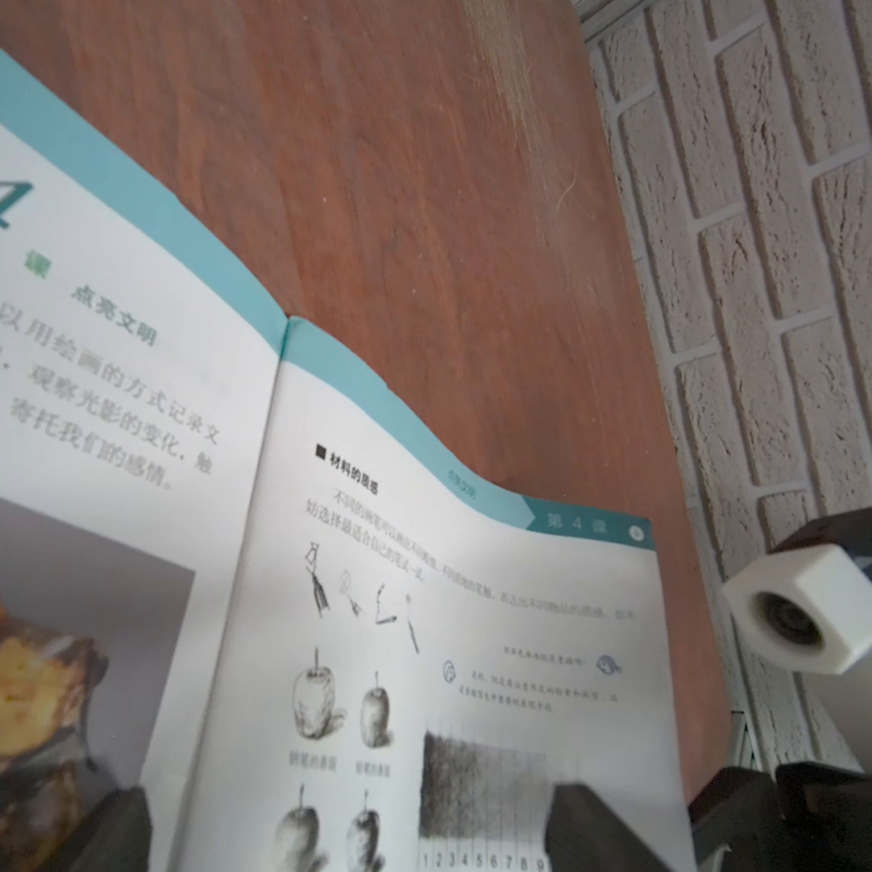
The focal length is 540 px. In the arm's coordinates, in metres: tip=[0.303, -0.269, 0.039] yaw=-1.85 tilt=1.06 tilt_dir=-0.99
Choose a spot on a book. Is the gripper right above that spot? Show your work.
Book: at (35, 535)
Where the gripper would land: (249, 769)
Gap right in the picture ≈ -0.047 m
Gap up in the picture ≈ 0.041 m
Picture right, in the arm's axes = (cos(yaw), sin(yaw)) = (cos(-1.85), sin(-1.85)) = (-0.276, -0.961)
Picture up, in the arm's axes = (-sin(yaw), cos(yaw)) = (0.961, -0.276)
Move = gap right * picture right + gap up * picture up = -0.047 * (-0.276, -0.961) + 0.041 * (0.961, -0.276) = (0.052, 0.034) m
New position = tip + move = (0.303, -0.269) + (0.052, 0.034) = (0.355, -0.235) m
Length of the move = sqrt(0.052^2 + 0.034^2) = 0.062 m
Lined up (within 0.02 m)? 0.062 >= 0.02, so no
